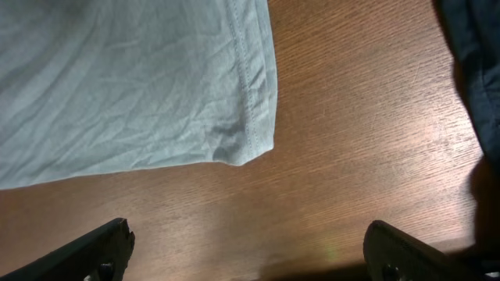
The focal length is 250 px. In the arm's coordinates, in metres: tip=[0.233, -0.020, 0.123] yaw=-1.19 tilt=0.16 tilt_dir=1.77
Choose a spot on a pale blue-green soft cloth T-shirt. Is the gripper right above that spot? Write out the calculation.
Pale blue-green soft cloth T-shirt: at (139, 89)
Where the gripper would land: (273, 121)
Error right in the image ≈ -0.120 m
Error up in the image ≈ 0.022 m
Image right, in the arm's axes = (cos(yaw), sin(yaw)) = (cos(-1.19), sin(-1.19)) = (0.372, -0.928)
Image up, in the arm's axes = (-sin(yaw), cos(yaw)) = (0.928, 0.372)
Move = error right * image right + error up * image up = -0.120 * (0.372, -0.928) + 0.022 * (0.928, 0.372) = (-0.024, 0.120) m
Goal = tip + move = (0.233, -0.020) + (-0.024, 0.120) = (0.209, 0.100) m
Distance to move = sqrt((-0.024)^2 + 0.120^2) = 0.122 m
Lined up (within 0.02 m)? 0.122 >= 0.02, so no
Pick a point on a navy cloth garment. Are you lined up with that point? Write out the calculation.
Navy cloth garment: at (471, 16)
Where the gripper would land: (273, 121)
Error right in the image ≈ 0.120 m
Error up in the image ≈ 0.079 m
Image right, in the arm's axes = (cos(yaw), sin(yaw)) = (cos(-1.19), sin(-1.19)) = (0.372, -0.928)
Image up, in the arm's axes = (-sin(yaw), cos(yaw)) = (0.928, 0.372)
Move = error right * image right + error up * image up = 0.120 * (0.372, -0.928) + 0.079 * (0.928, 0.372) = (0.118, -0.082) m
Goal = tip + move = (0.233, -0.020) + (0.118, -0.082) = (0.351, -0.102) m
Distance to move = sqrt(0.118^2 + (-0.082)^2) = 0.144 m
Lined up (within 0.02 m)? 0.144 >= 0.02, so no
